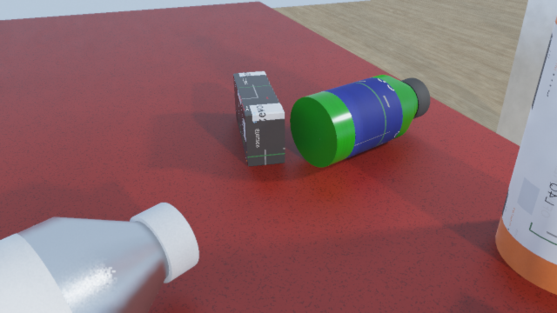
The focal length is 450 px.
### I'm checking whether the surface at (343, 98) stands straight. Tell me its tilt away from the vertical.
69 deg.

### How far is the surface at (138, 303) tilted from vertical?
3 deg.

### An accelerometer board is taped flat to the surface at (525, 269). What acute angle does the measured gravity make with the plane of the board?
0 deg.

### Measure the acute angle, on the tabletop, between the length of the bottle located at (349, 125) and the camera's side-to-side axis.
36 deg.

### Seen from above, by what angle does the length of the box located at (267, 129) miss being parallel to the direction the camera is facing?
10 deg.

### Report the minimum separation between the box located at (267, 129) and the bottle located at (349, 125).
0.7 cm.

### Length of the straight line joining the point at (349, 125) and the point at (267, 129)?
5.1 cm.

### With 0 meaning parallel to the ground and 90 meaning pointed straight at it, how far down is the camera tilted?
29 deg.

